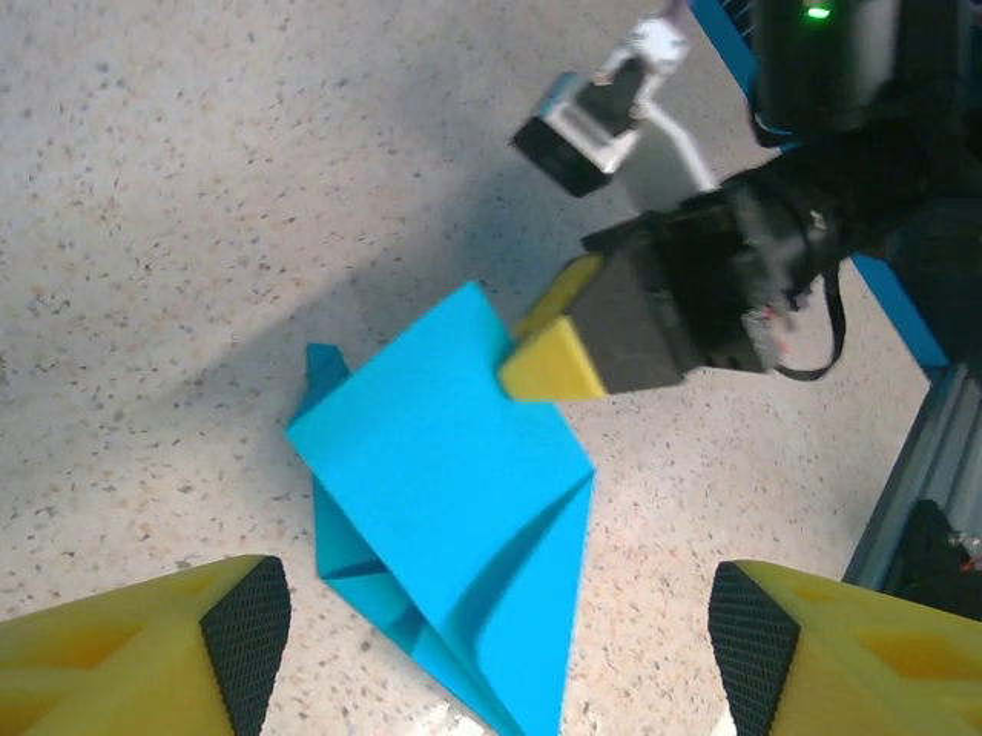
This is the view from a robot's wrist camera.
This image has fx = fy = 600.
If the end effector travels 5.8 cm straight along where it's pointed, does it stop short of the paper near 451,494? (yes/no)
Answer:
Yes.
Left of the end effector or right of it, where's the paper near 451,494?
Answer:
left
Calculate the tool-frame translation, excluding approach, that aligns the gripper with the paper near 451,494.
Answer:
Left: 1.8 cm, down: 6.9 cm.
